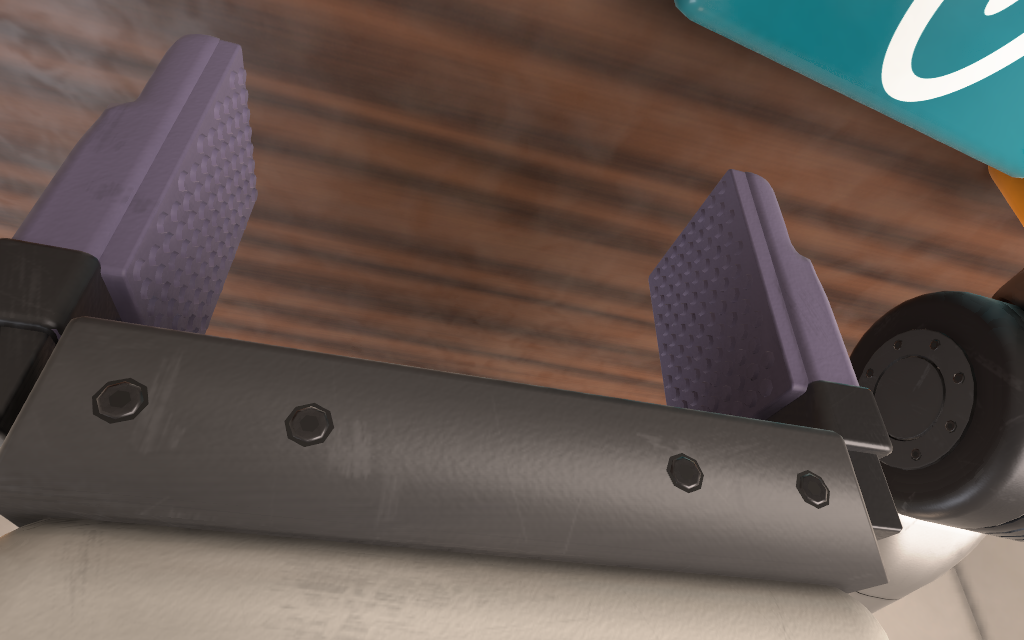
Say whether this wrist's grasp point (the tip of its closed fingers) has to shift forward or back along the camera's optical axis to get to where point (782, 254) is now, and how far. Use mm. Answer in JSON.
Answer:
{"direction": "back", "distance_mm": 18}

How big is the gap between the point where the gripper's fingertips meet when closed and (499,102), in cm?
29.7

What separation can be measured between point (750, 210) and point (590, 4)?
0.924 feet

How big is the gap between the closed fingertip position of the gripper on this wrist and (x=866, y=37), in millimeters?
274

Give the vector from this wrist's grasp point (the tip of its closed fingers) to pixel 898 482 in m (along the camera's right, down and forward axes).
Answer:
(0.171, 0.099, 0.126)

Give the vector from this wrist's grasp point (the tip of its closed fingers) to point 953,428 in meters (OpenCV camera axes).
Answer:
(0.179, 0.072, 0.105)

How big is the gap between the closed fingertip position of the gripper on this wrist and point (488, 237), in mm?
384

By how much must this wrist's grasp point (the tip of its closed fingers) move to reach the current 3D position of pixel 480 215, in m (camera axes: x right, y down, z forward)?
(-0.020, -0.056, 0.360)

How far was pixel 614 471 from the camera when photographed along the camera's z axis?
0.07m

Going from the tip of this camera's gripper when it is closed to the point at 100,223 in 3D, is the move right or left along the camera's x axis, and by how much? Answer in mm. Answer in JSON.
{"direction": "left", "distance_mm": 46}

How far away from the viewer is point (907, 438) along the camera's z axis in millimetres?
253

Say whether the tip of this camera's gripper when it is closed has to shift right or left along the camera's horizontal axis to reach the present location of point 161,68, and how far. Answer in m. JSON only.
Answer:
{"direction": "left", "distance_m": 0.050}

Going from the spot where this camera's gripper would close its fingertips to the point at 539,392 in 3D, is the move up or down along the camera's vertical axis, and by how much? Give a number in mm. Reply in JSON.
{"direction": "down", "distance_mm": 38}

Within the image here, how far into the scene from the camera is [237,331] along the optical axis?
0.64 m

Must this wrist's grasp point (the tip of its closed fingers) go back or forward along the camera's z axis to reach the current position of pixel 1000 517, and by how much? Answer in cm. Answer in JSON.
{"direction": "forward", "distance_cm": 10.0}

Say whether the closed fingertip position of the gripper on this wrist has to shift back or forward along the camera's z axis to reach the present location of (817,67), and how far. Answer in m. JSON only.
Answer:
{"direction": "forward", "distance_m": 0.185}

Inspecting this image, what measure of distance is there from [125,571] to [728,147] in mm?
447

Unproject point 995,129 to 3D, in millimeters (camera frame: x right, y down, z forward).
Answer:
(278, -109, 340)

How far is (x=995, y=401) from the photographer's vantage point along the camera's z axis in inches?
8.68

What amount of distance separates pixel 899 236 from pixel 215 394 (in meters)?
0.57
